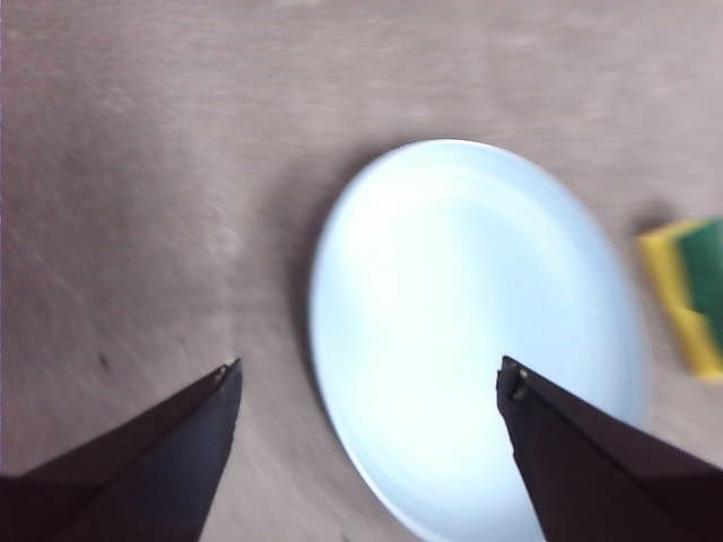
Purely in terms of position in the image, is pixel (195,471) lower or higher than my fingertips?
lower
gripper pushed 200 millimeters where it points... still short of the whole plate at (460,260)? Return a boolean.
false
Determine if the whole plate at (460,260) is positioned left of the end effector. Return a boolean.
false
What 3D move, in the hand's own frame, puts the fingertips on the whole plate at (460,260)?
right by 50 millimeters / down by 22 millimeters / forward by 153 millimeters
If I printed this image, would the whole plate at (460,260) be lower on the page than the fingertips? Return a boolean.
false
